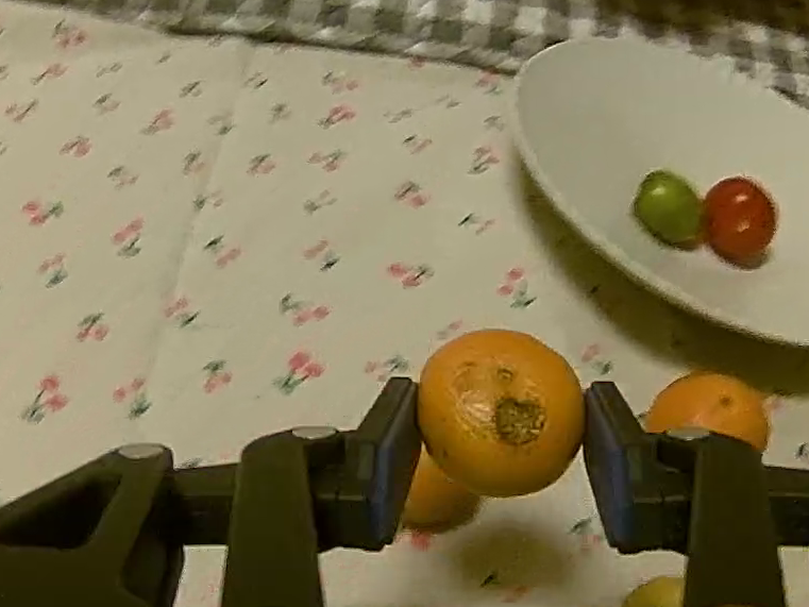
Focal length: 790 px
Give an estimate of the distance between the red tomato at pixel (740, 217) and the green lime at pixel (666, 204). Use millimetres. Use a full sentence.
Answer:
The red tomato at pixel (740, 217) and the green lime at pixel (666, 204) sit about 35 mm from each other.
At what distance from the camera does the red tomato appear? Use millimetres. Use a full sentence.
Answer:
The picture puts the red tomato at a depth of 334 mm.
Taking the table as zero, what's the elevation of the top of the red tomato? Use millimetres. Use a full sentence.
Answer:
Measured up from the table, the highest point of the red tomato is at 34 mm.
